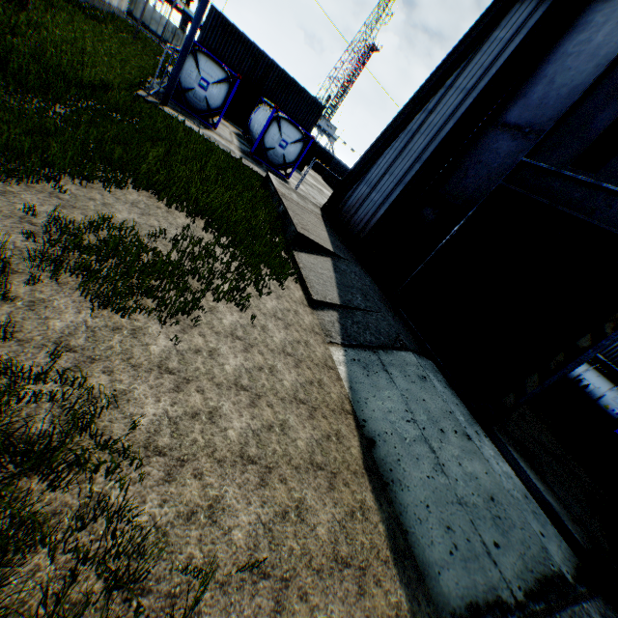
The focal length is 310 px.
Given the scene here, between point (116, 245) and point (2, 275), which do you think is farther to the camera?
point (116, 245)

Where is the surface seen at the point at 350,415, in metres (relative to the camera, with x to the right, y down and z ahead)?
(0.69, 1.80, 5.22)

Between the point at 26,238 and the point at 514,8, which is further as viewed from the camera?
the point at 514,8

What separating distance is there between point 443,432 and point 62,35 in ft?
57.0

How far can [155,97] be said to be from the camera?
48.2ft

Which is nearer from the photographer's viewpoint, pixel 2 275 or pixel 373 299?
pixel 2 275

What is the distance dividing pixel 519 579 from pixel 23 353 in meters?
6.30

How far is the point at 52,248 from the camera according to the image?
13.0 ft

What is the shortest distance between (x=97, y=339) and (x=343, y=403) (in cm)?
376

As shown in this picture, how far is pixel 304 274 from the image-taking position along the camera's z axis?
853 cm

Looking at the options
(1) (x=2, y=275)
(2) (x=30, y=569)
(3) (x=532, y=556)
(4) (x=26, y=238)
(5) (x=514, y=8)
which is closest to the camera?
(2) (x=30, y=569)

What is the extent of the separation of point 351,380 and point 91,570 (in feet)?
14.9

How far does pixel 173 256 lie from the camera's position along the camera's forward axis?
5.62m

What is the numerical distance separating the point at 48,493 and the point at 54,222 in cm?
379

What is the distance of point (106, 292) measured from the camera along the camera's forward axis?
3.88 meters

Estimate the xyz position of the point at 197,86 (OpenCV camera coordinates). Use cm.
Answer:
(-594, -1185, 1645)

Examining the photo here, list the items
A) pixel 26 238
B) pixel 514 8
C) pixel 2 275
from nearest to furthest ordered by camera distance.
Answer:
pixel 2 275 → pixel 26 238 → pixel 514 8

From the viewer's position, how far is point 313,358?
5.88m

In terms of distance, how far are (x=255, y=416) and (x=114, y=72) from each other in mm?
15265

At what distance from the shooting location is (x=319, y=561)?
307cm

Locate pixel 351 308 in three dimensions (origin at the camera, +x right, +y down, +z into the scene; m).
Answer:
(1.14, -0.01, 8.17)

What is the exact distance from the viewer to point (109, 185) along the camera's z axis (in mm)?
5809

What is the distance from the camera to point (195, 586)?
2363 millimetres
